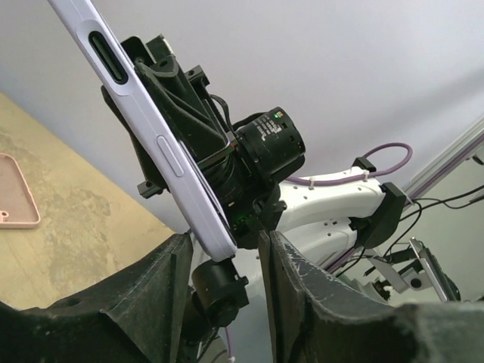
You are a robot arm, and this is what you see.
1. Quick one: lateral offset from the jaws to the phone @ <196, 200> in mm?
left: 11
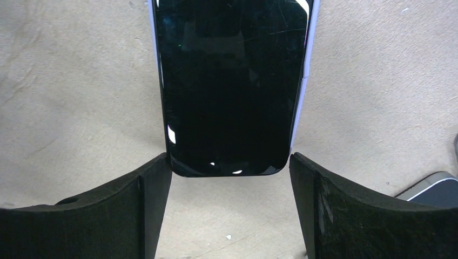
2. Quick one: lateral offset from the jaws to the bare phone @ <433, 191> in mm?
right: 154
